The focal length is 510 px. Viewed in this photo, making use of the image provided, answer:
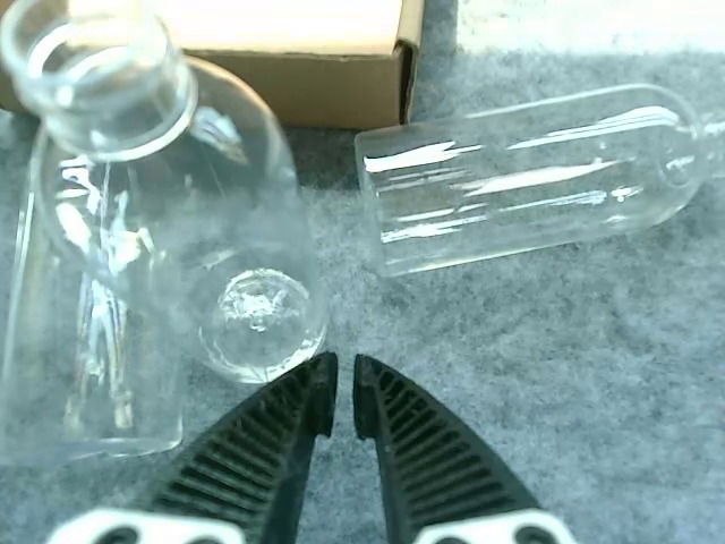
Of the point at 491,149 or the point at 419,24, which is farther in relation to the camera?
the point at 491,149

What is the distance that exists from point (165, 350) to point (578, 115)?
15.8cm

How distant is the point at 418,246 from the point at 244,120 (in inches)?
3.41

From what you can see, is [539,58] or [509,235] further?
[539,58]

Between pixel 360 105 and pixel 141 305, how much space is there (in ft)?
0.307

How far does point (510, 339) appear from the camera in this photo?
155mm

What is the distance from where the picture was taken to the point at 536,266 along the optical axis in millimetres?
162

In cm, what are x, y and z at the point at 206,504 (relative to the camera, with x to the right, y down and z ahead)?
(-2.6, 3.6, 8.0)

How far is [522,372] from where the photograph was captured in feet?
0.497

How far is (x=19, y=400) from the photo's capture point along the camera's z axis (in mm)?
157

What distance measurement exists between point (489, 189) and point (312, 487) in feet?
0.354

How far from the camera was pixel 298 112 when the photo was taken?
0.172 metres

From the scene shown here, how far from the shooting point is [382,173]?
175 mm

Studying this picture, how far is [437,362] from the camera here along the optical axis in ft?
0.505

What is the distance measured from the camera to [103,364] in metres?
0.159

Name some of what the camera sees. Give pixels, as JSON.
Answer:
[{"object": "standing bottle", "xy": [147, 215]}]

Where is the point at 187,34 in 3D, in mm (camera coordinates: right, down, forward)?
(-55, -70, 152)
